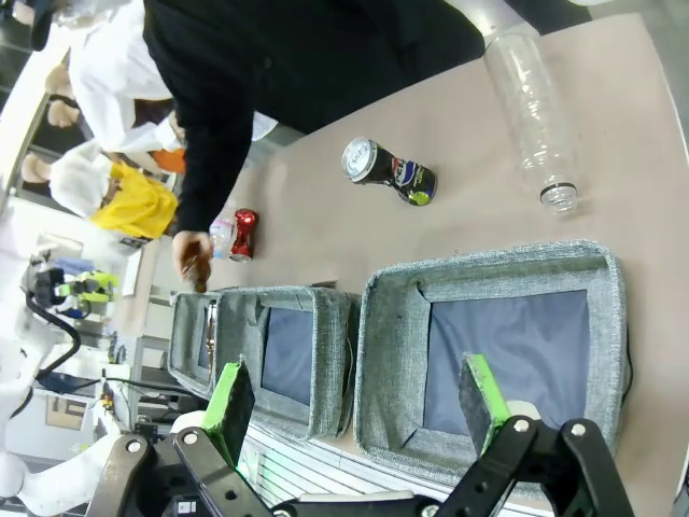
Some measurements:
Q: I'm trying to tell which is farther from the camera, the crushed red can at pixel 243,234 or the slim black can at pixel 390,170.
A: the crushed red can
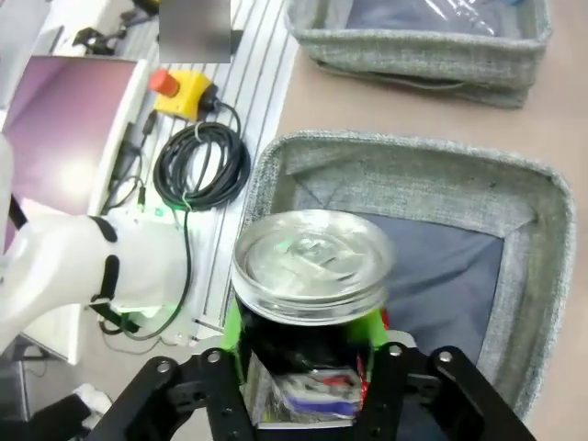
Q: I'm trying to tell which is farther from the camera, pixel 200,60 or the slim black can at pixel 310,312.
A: pixel 200,60
